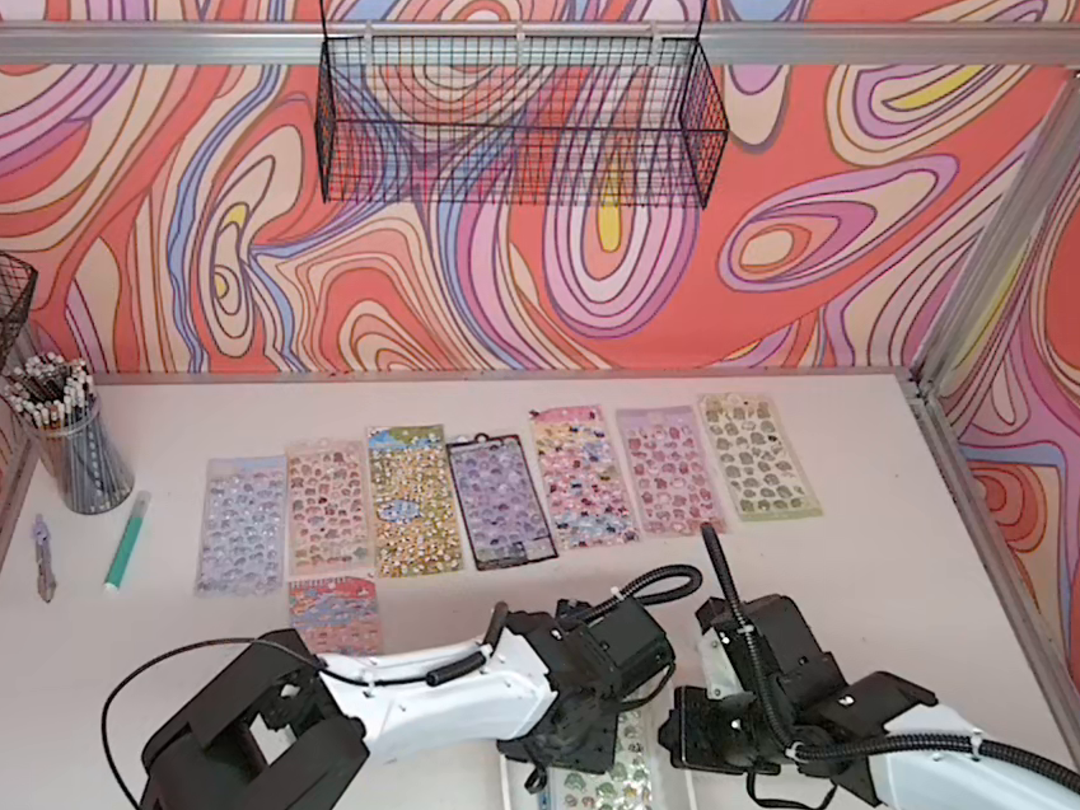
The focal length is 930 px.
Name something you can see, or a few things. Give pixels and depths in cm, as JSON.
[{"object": "mesh pen cup with pens", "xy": [50, 394], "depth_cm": 99.4}, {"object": "blue grey pen", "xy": [41, 534], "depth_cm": 105.7}]
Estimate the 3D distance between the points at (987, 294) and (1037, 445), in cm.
21.0
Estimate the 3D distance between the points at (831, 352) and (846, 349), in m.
0.020
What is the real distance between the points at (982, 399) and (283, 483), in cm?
87.2
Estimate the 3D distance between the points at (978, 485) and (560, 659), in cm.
79.9
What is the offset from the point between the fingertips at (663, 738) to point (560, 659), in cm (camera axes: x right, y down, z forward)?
-12.4, -12.0, -22.4
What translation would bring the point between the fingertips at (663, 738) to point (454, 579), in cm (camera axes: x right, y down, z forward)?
-19.4, -13.0, 16.2
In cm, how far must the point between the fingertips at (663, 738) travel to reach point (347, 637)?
33.3
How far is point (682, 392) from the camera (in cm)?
119.2
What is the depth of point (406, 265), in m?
1.140
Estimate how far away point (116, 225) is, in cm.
108.9
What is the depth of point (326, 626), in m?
0.990
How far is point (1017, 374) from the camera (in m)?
1.094
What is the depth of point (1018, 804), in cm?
51.7
